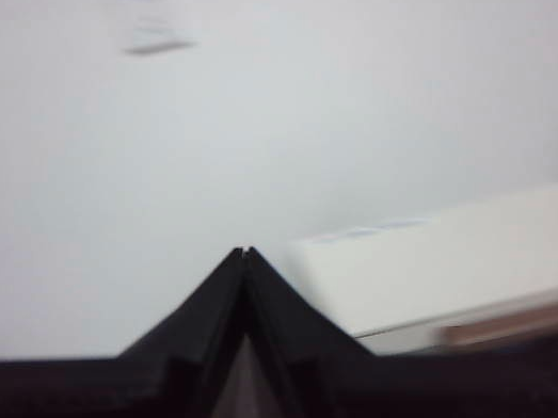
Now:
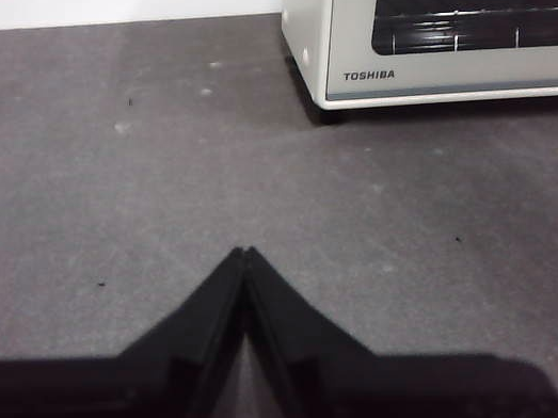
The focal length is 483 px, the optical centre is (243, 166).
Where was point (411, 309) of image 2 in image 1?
out of view
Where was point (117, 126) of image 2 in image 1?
out of view
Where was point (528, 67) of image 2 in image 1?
out of view
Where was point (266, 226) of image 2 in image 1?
out of view
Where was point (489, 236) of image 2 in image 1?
out of view
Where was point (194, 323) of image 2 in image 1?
on the gripper
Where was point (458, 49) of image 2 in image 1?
out of view
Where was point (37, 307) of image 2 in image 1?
out of view
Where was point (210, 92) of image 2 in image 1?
out of view
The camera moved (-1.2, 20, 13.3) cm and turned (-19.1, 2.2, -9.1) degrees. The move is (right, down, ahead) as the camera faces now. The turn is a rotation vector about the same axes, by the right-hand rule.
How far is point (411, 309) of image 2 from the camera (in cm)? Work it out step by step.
In image 1: out of view, so can't triangulate
Estimated depth ≈ 25.8 cm
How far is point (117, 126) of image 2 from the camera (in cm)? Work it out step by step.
In image 1: out of view, so can't triangulate
Estimated depth ≈ 43.5 cm
